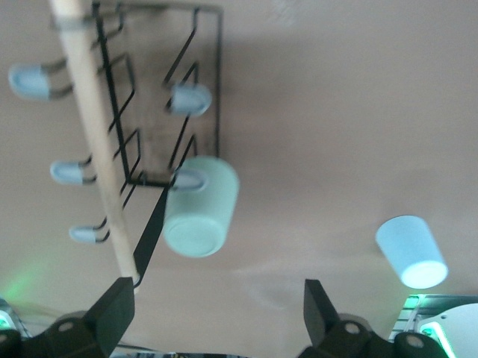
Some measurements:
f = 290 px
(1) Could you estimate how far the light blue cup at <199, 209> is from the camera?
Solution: 26.7 cm
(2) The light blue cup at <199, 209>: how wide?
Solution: 6.7 cm
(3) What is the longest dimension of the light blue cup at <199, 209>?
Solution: 10.9 cm
